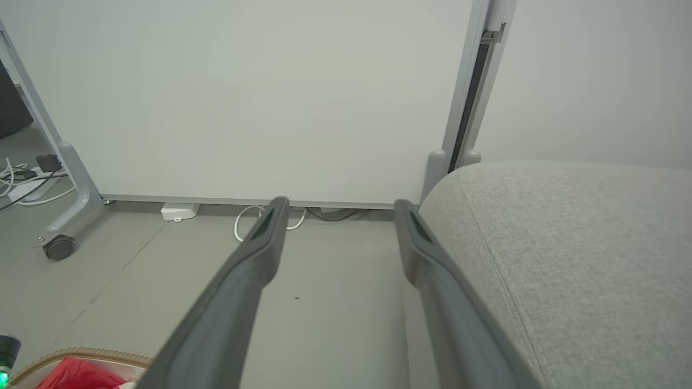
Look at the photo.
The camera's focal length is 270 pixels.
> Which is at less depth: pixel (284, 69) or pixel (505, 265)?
Pixel (505, 265) is closer to the camera.
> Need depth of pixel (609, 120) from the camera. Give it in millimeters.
About 549 millimeters from the camera.
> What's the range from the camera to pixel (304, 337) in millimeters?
The depth is 495 millimeters.
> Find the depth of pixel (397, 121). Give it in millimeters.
Roughly 583 millimeters.
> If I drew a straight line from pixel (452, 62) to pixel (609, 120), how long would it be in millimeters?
That's roughly 382 millimeters.
